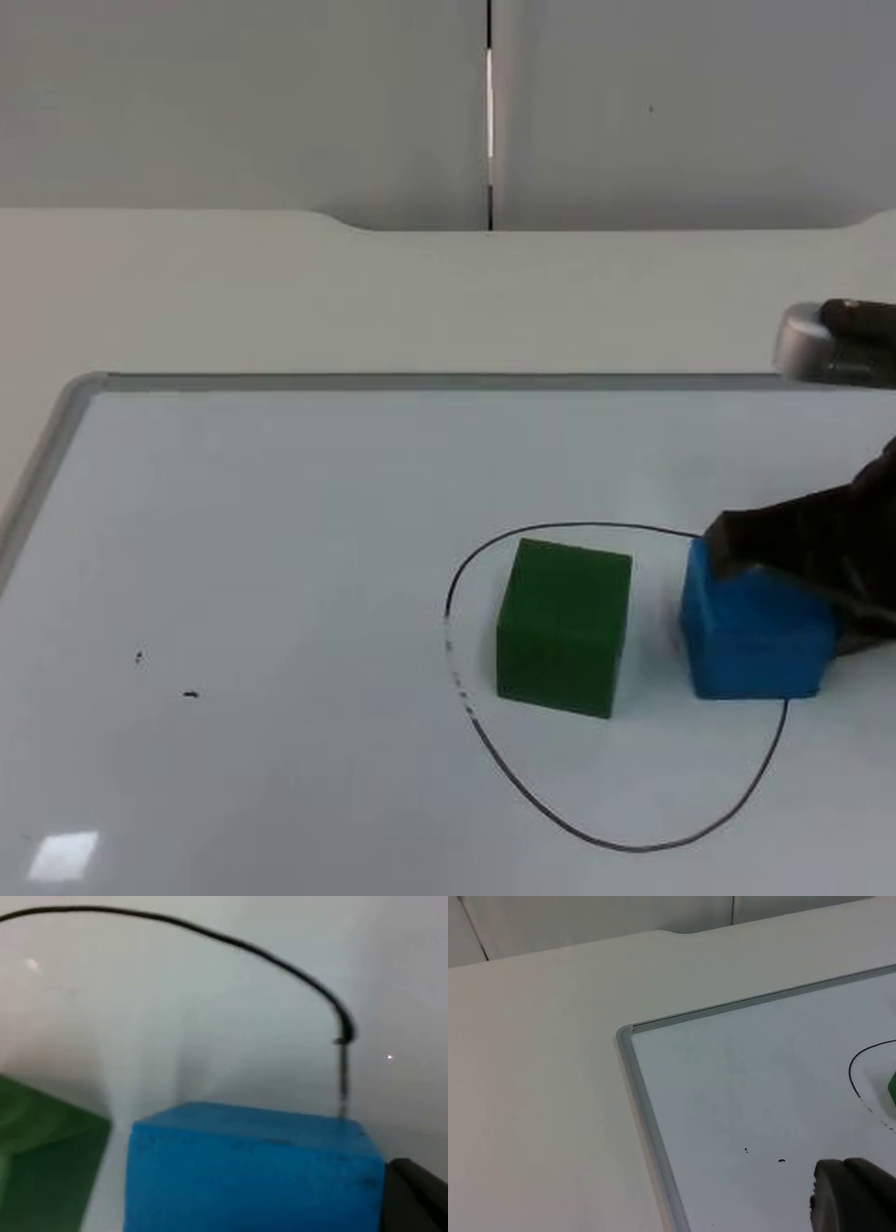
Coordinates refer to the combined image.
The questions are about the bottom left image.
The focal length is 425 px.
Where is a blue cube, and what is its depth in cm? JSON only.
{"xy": [252, 1169], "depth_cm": 9.2}
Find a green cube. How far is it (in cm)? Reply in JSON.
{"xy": [42, 1155], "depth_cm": 11.1}
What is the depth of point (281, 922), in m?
0.131
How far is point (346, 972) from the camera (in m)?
0.128
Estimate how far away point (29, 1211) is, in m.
0.112
